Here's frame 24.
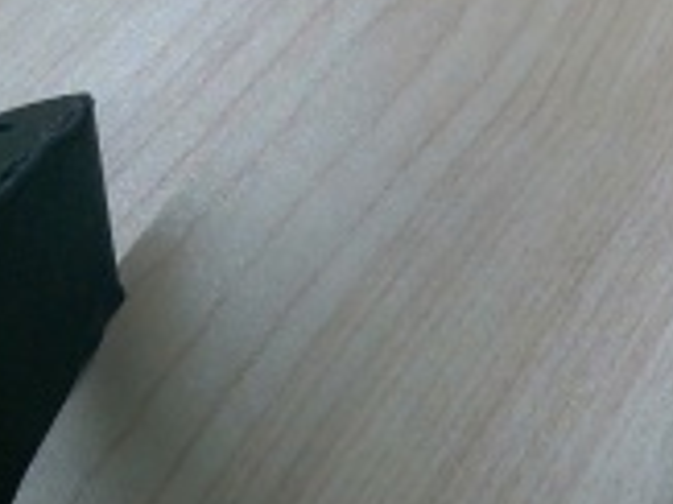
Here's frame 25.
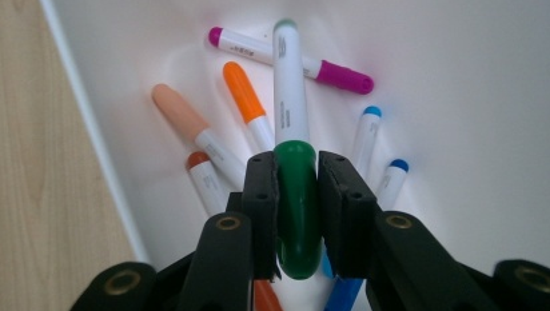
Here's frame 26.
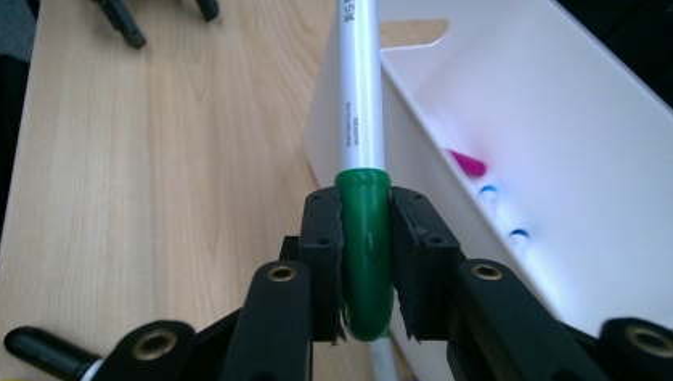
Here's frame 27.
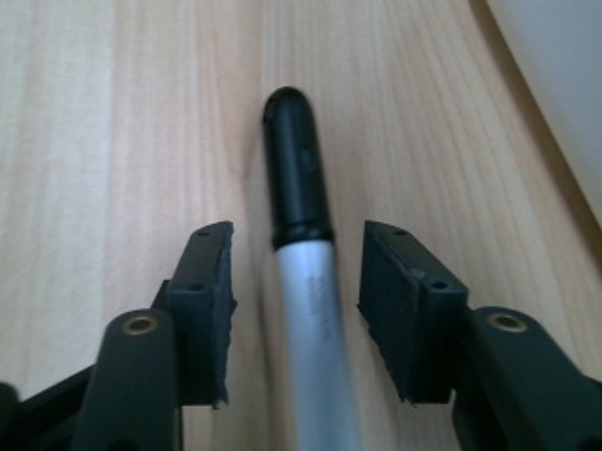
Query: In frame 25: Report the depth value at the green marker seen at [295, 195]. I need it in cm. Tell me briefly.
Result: Roughly 9.6 centimetres.
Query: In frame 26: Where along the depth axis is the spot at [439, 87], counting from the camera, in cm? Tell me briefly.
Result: Somewhere near 34.3 centimetres.
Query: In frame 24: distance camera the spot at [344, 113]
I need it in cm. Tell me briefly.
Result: About 11.0 centimetres from the camera.
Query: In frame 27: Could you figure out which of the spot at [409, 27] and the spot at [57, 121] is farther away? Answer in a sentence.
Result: The spot at [409, 27] is deeper.
